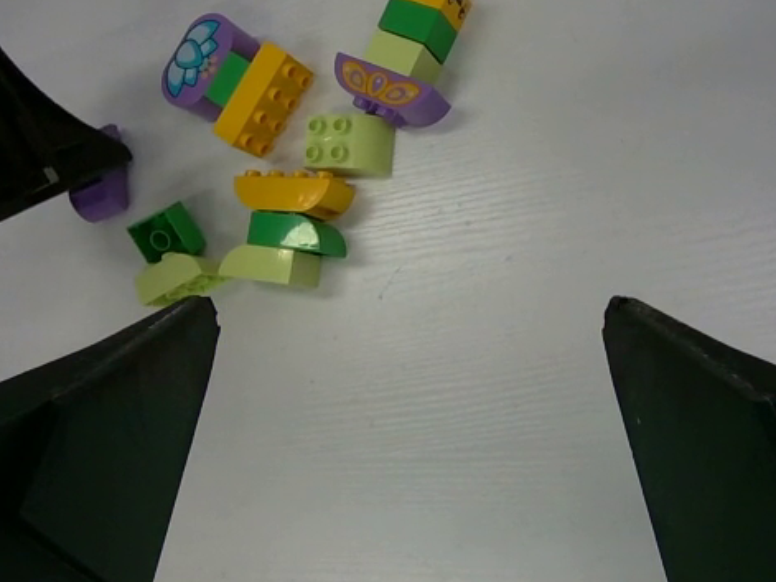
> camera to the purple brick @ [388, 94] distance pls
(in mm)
343 mm
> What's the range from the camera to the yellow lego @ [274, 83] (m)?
0.375 m
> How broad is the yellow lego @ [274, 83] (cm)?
3.6 cm
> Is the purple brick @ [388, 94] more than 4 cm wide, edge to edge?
no
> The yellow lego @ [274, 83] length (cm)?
6.2 cm
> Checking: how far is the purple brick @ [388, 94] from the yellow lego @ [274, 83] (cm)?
7.5 cm
